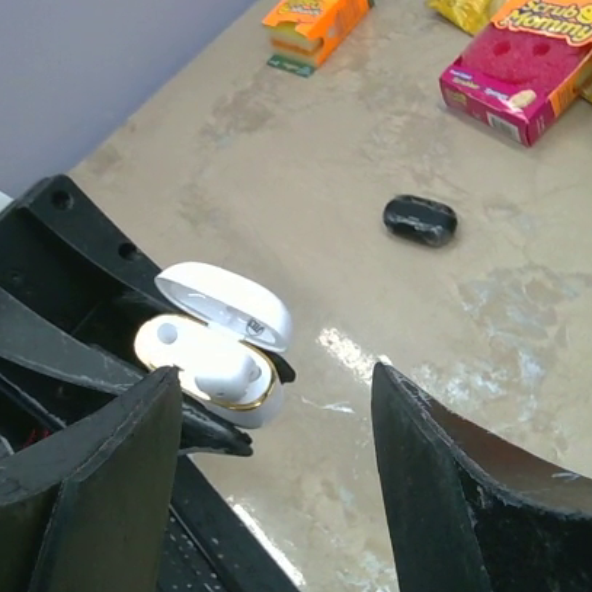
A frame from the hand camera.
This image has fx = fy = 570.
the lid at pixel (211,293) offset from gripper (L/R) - 0.8 inches to the left
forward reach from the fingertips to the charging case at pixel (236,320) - 1.6 inches
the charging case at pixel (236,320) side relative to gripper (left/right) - left
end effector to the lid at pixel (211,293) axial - 1.6 inches
